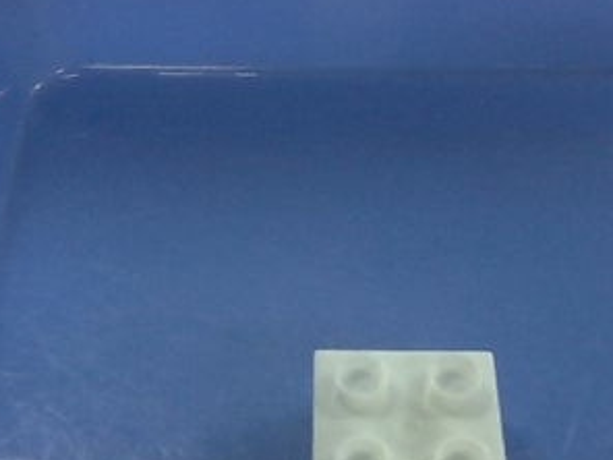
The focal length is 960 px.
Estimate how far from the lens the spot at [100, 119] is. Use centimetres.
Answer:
23.7 cm.
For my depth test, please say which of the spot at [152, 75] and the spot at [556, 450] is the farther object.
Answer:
The spot at [152, 75].
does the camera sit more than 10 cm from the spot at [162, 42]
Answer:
Yes.
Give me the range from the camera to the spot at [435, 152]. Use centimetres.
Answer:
23.0 cm.
